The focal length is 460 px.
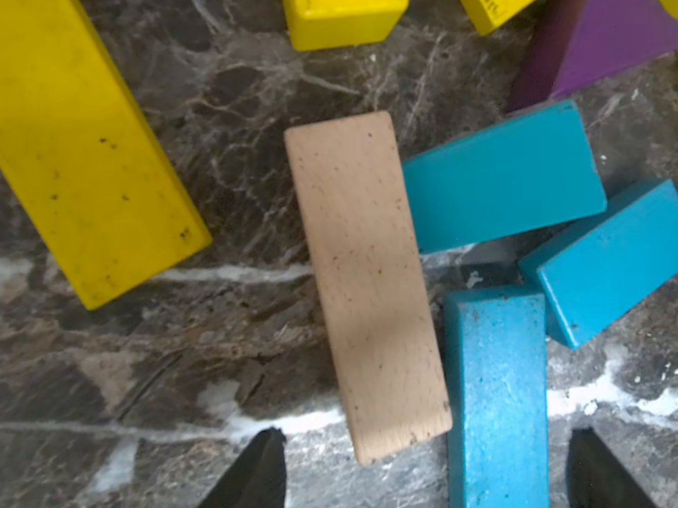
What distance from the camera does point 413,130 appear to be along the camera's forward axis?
141 mm

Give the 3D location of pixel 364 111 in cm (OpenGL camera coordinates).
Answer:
(0.8, 4.1, -13.8)

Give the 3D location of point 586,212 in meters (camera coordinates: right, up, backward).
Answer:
(0.064, 0.010, -0.111)

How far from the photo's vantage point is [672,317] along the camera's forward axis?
161mm

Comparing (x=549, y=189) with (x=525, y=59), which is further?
(x=525, y=59)

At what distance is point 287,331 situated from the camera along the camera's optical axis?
14.3cm

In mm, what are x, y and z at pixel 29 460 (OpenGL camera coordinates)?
(-76, -47, -140)

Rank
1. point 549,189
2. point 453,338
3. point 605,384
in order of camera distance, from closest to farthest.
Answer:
point 549,189
point 453,338
point 605,384

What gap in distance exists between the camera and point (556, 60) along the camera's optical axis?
11.9 centimetres

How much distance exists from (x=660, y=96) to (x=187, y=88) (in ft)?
0.534

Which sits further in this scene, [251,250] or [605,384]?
[605,384]

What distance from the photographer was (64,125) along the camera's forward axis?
11.6 centimetres

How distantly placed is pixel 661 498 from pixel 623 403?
4.1 centimetres

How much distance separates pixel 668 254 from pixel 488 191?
2.92 inches

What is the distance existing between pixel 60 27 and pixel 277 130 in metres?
0.053

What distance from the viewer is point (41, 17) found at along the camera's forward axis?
11.3cm

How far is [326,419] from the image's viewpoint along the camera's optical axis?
14.8 centimetres

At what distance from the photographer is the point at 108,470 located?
14.3 cm

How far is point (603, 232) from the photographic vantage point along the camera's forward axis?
0.449ft

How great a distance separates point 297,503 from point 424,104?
4.68 inches

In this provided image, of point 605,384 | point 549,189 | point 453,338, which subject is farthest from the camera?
point 605,384

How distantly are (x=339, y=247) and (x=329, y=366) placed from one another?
3.8 cm
